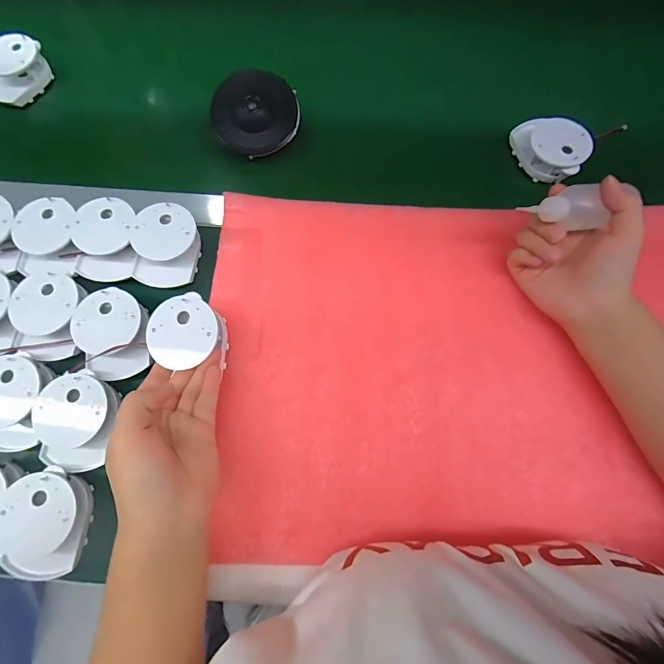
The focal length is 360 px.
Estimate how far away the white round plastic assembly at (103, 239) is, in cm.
37.0
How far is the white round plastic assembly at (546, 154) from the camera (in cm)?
40.0
